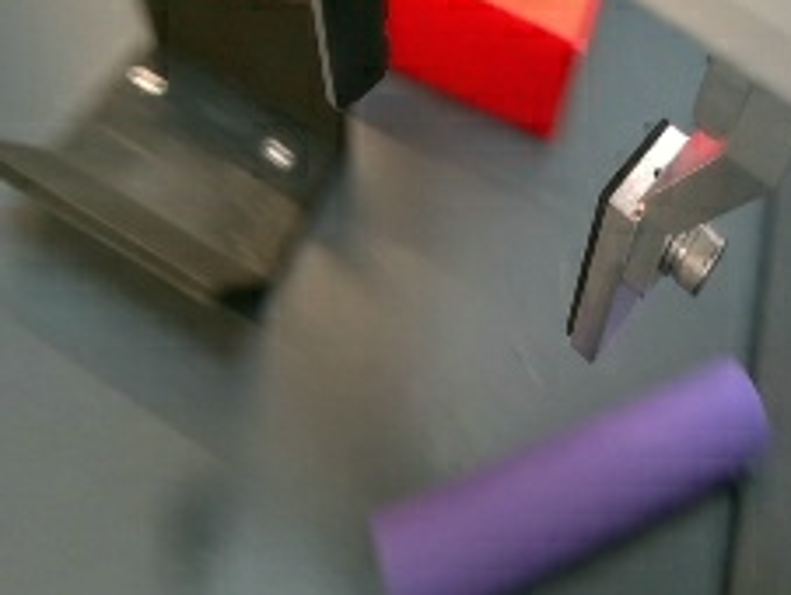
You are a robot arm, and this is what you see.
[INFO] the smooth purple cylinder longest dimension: 14.8 centimetres
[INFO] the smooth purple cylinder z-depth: 17.2 centimetres
